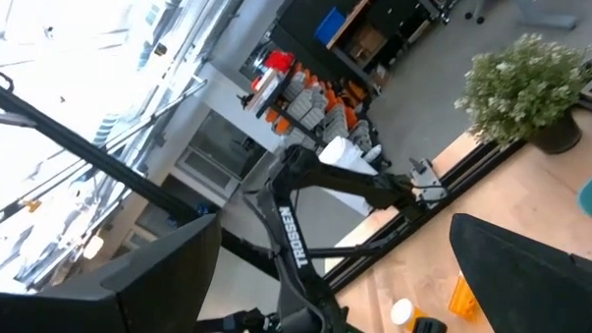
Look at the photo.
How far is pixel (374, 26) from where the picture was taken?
About 4.12 metres.

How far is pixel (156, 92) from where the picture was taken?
About 4.79 metres.

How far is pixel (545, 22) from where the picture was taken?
About 2.21 metres.

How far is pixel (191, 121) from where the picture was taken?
About 5.21 metres.

